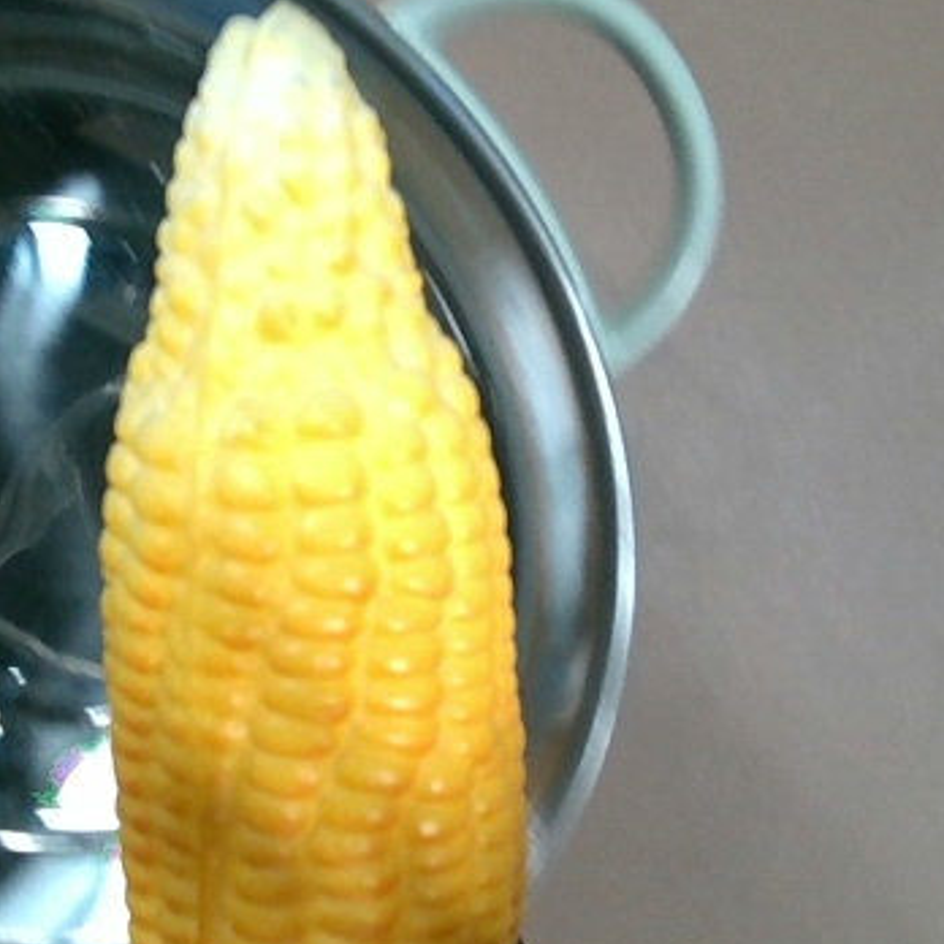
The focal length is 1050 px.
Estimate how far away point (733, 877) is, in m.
0.367
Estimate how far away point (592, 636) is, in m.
0.196
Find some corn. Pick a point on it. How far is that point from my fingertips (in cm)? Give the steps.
Where the fingertips would meet: at (347, 912), depth ≈ 16.4 cm
Corn: at (305, 514), depth ≈ 9.4 cm
Ahead = object depth − fingertip depth = 9.4 − 16.4 = -7.0 cm
Right of the fingertips ≈ 0.1 cm
Down from the fingertips ≈ -6.1 cm
Total distance = √(ahead² + right² + down²) = √((-7.0)² + 0.1² + (-6.1)²) = 9.3 cm
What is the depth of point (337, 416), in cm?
9.4
